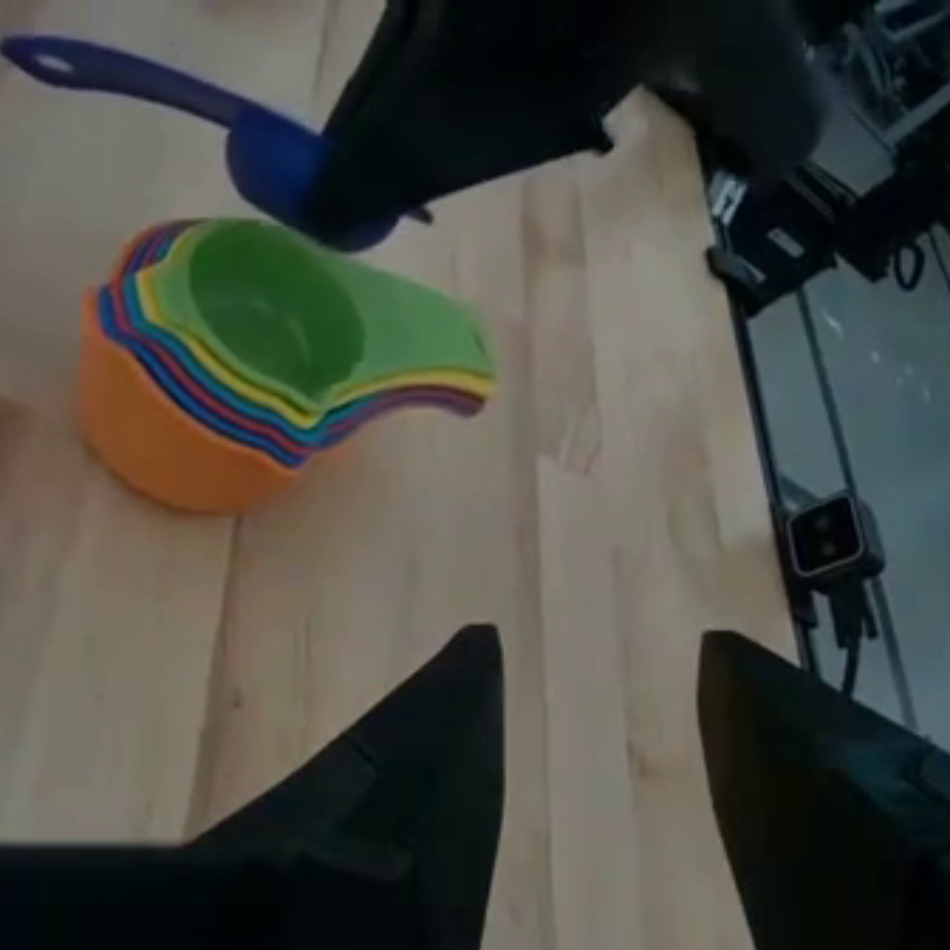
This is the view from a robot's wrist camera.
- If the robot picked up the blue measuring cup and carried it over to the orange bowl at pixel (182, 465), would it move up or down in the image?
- down
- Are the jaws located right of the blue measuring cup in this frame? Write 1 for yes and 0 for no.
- 1
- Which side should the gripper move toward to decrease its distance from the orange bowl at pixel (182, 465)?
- left
